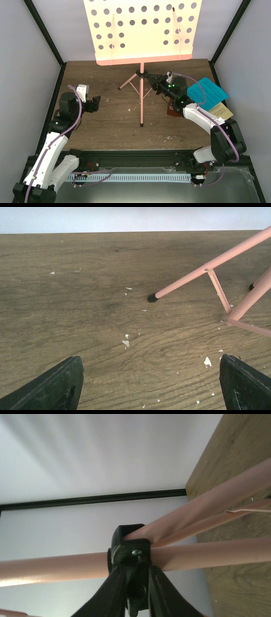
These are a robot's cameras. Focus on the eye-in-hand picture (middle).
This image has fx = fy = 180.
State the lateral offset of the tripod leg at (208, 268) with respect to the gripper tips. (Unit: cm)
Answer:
right by 10.1
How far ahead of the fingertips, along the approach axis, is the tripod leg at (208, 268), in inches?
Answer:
9.3
